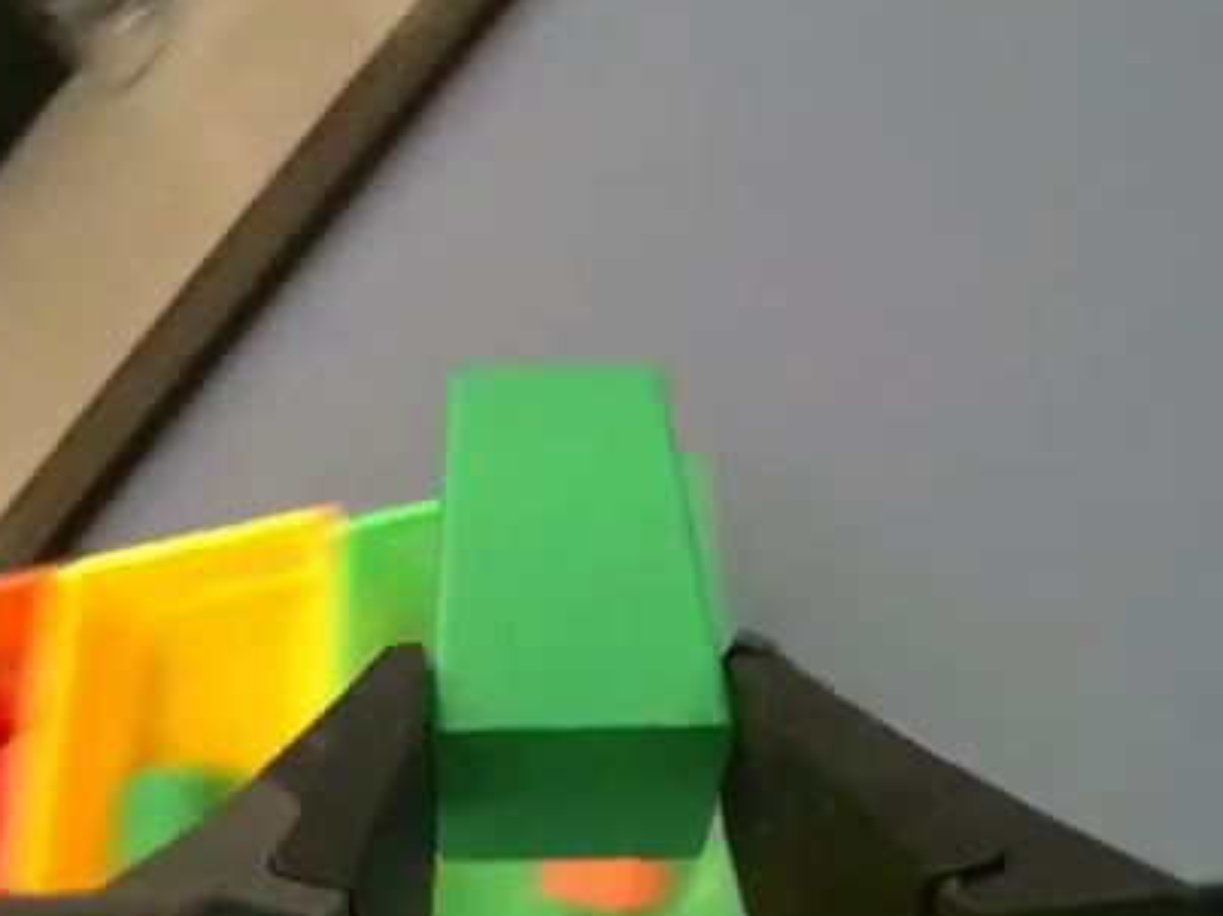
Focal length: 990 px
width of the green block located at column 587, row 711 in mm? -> 29
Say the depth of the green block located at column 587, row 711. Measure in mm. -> 94
